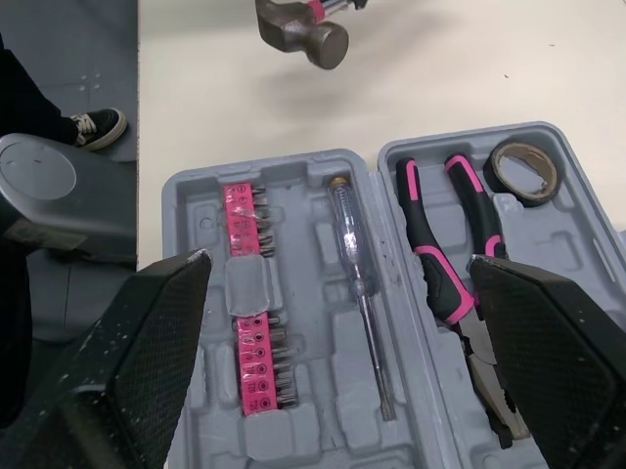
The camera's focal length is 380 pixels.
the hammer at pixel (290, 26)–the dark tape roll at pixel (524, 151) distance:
162 mm
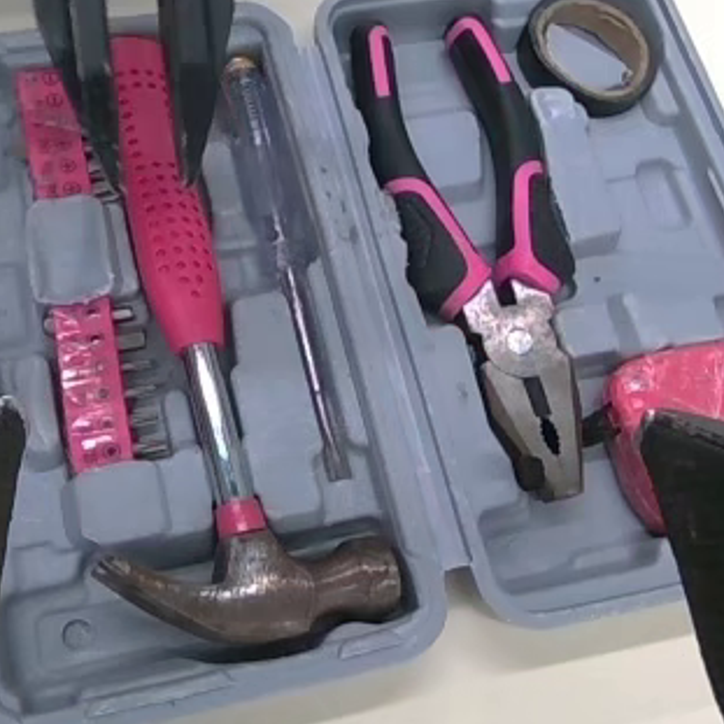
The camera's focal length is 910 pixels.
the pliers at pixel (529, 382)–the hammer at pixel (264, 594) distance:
94 mm
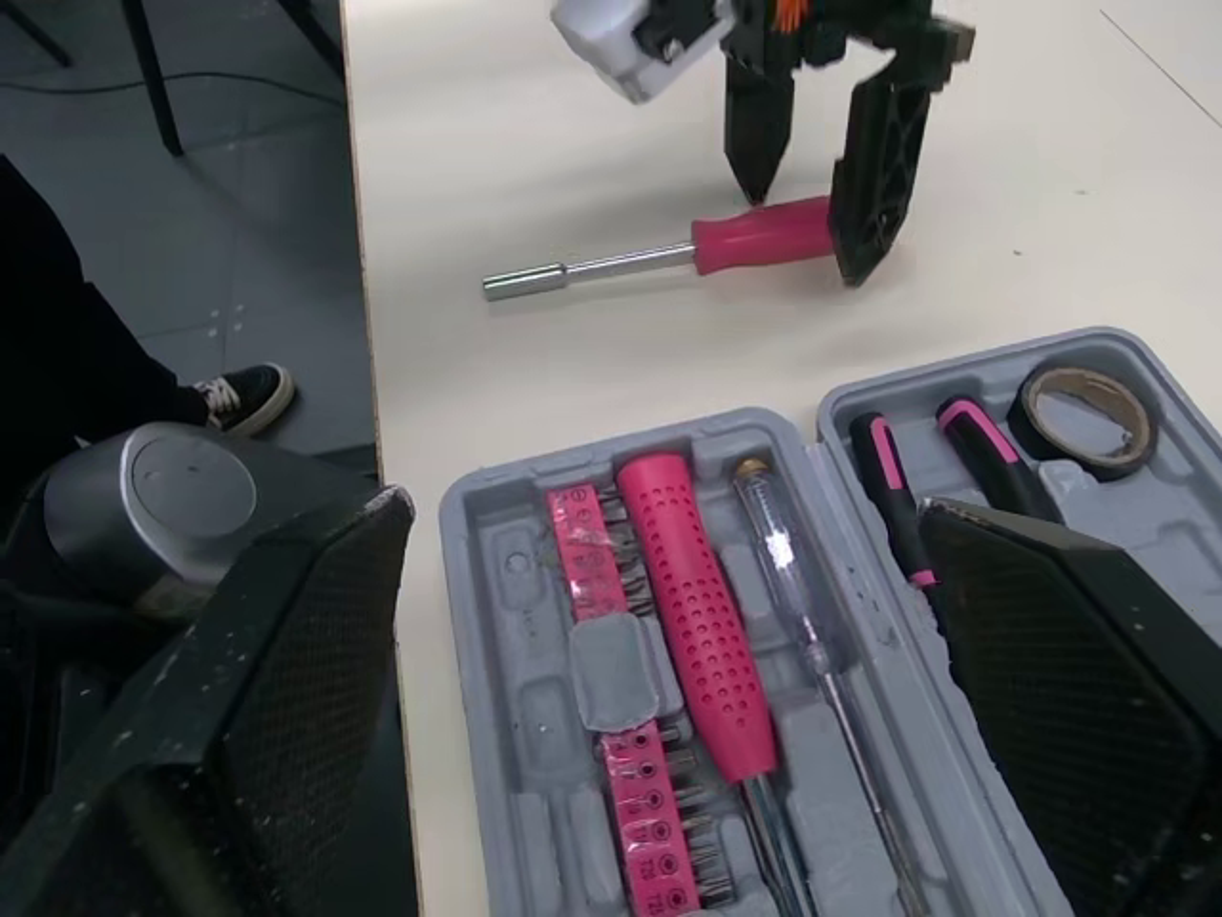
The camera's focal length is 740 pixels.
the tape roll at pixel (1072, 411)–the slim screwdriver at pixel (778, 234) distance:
129 mm
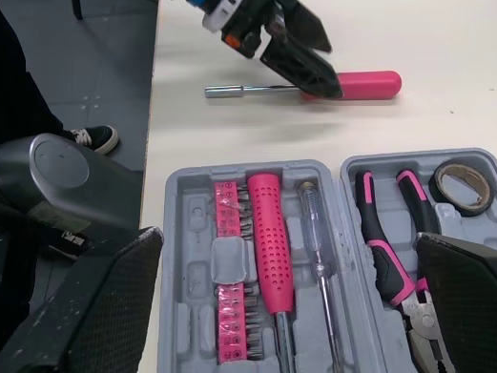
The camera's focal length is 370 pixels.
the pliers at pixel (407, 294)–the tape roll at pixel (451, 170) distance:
113 mm
